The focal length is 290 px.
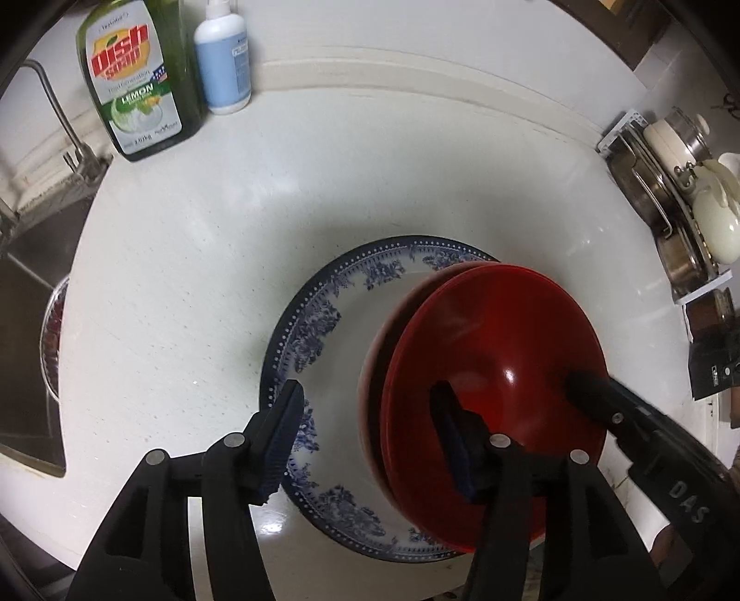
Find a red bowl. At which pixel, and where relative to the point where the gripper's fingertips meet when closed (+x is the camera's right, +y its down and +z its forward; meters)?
[498,342], offset (0.070, -0.020, 0.007)

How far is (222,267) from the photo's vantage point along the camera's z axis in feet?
0.627

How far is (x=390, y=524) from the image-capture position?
5.24 inches

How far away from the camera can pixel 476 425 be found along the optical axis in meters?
0.082

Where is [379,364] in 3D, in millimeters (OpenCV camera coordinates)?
(4, 17, 94)

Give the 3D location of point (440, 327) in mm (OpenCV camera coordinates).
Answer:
(33, 6, 126)

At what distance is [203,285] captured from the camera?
7.26 inches

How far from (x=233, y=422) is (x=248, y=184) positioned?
0.641 ft

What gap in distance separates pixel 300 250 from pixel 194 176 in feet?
0.480

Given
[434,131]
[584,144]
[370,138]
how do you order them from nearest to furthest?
[370,138] < [434,131] < [584,144]

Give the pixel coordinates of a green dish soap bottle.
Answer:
(138, 82)

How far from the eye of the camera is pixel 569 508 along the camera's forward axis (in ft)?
0.150

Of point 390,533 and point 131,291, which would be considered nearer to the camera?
point 390,533

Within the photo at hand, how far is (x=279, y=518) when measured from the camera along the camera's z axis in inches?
5.63

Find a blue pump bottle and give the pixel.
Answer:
(221,59)

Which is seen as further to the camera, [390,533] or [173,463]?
[390,533]

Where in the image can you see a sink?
[23, 287]

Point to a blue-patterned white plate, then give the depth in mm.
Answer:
(323, 324), 166 mm

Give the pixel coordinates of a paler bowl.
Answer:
(373, 356)

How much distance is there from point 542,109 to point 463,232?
15.41 inches

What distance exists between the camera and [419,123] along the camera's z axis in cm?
28.7

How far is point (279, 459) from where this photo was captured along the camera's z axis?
81 millimetres

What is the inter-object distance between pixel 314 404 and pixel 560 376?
0.450ft
